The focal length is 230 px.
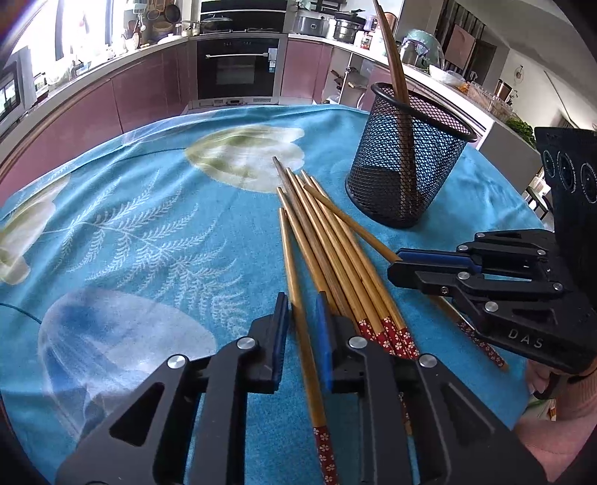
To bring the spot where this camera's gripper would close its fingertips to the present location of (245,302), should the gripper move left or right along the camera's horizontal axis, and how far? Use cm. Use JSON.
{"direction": "left", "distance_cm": 3.2}

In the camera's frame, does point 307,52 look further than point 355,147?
Yes

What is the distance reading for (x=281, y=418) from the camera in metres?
0.091

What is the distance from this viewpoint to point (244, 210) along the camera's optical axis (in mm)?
170

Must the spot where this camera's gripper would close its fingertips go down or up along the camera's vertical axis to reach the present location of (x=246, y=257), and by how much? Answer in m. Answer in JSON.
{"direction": "up", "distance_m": 0.024}

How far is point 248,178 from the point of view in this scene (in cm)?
19.3

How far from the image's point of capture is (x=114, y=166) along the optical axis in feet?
0.575

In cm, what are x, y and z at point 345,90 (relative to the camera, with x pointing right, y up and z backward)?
(32.8, 111.3, -140.8)

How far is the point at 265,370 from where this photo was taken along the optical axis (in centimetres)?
7.1

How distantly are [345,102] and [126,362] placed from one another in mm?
1825

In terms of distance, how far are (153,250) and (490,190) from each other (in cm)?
44.2

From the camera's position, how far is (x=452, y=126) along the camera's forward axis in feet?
0.473

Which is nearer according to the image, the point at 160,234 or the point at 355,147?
the point at 160,234

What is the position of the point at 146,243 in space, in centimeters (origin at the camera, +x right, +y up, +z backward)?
(-11.1, -0.2, -13.8)

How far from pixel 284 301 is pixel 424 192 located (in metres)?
0.129

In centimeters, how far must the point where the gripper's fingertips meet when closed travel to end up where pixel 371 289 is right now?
4.6

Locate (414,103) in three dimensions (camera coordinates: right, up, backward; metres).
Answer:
(0.102, 0.124, -0.162)

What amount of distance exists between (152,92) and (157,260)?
1.454 meters

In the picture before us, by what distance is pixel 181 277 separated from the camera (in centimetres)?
12.9

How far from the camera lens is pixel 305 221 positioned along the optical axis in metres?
0.168

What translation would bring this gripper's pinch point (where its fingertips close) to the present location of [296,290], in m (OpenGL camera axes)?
(-0.003, 0.006, -0.005)

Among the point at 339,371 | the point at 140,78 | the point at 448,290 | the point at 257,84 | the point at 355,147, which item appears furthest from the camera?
the point at 257,84

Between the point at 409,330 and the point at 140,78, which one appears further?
the point at 140,78

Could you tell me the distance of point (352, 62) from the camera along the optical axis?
4.020 ft

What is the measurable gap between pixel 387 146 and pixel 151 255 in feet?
0.587

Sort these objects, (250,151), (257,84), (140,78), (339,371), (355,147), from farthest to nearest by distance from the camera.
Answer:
(257,84) > (140,78) > (355,147) > (250,151) > (339,371)

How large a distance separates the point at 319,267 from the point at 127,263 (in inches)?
5.24
